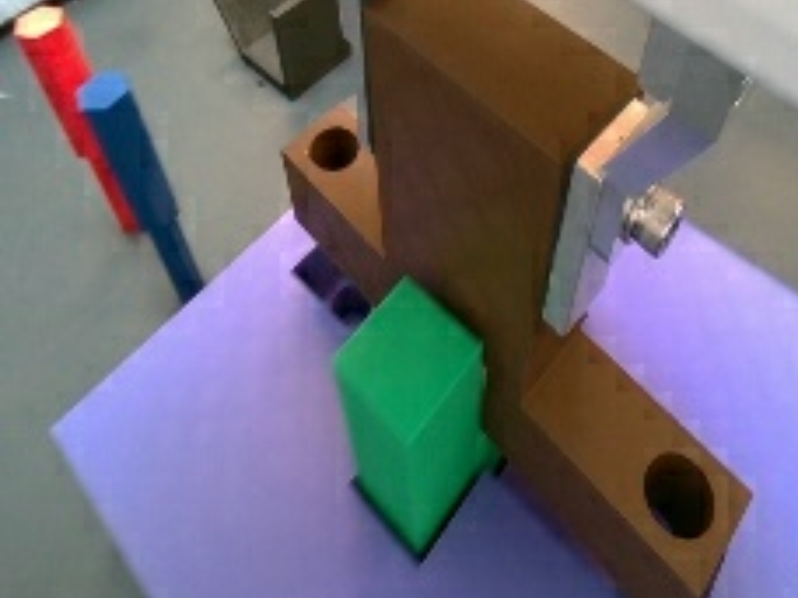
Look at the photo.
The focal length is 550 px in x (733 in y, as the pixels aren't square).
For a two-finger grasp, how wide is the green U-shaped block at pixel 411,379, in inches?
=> 1.6 inches
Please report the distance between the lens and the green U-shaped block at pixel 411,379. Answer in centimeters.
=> 14.9 centimeters
